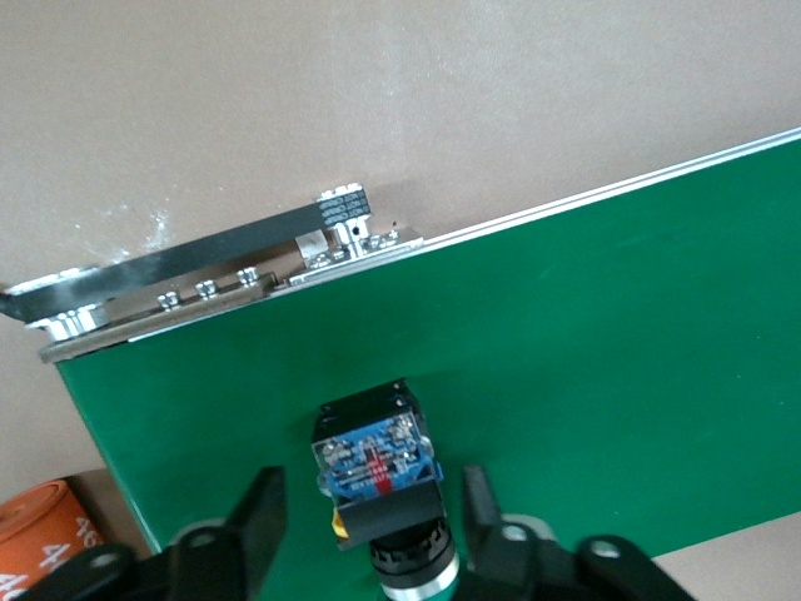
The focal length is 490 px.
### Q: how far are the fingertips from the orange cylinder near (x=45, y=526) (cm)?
16.6

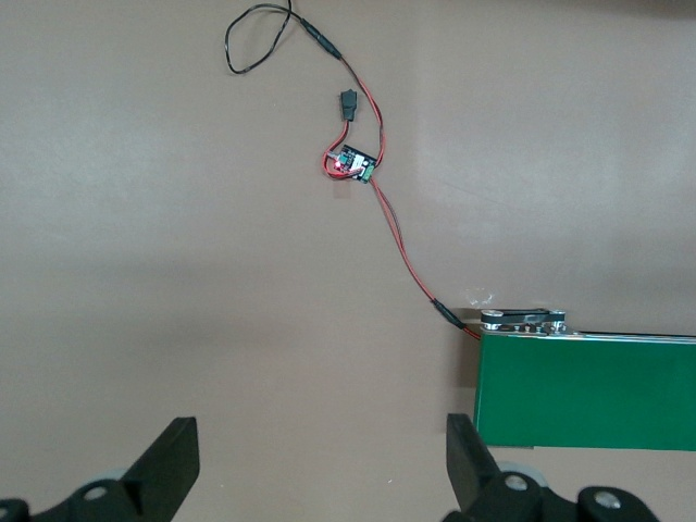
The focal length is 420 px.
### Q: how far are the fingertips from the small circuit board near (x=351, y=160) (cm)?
44.4

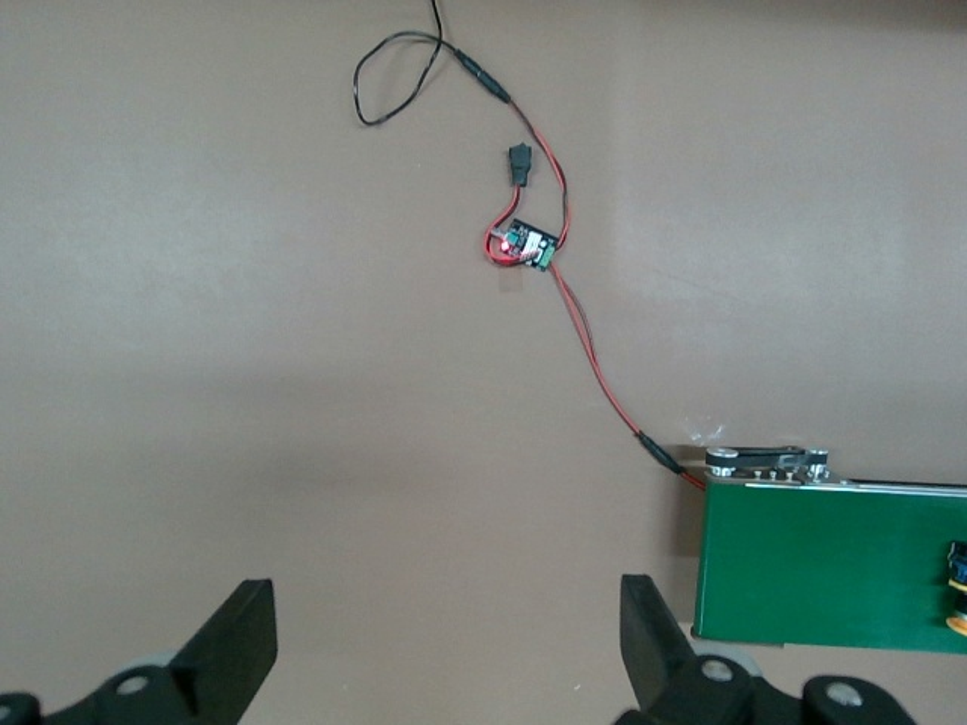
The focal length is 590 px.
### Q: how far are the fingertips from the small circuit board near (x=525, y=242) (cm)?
44.4

